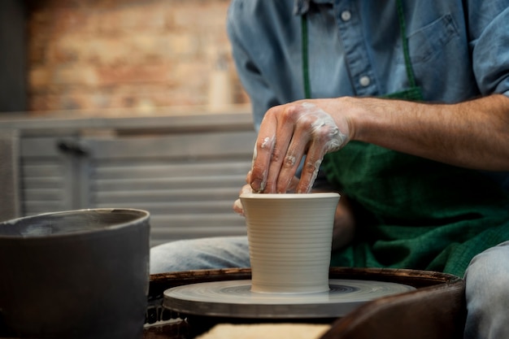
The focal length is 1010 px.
### Guess how far the white ceramic vessel is from the lens.
About 1.27 m.

### Hey, which is nearer the camera, the spinning wheel disc or the shirt pocket?
The spinning wheel disc.

### What's the camera depth reading for pixel column 455, row 267?
About 1.41 m.

### Estimate how far from the lens pixel column 387, row 26 is.
About 1.64 m.

### Distance, the white ceramic vessel near column 289, row 241 to the shirt pocket near column 430, row 40?
About 0.48 m.

### How far is the spinning wheel disc near column 275, row 303 located from pixel column 359, row 76?
About 0.63 m.

